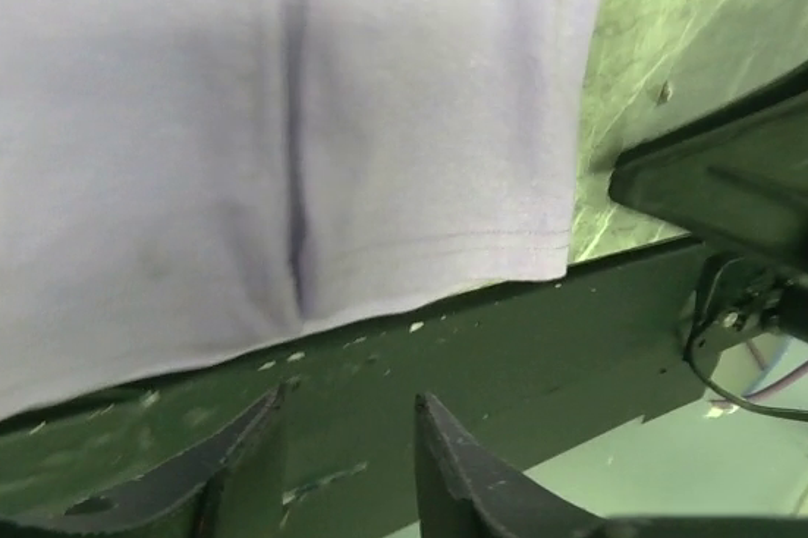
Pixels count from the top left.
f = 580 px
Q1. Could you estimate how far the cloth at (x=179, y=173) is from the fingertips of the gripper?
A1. 8.1cm.

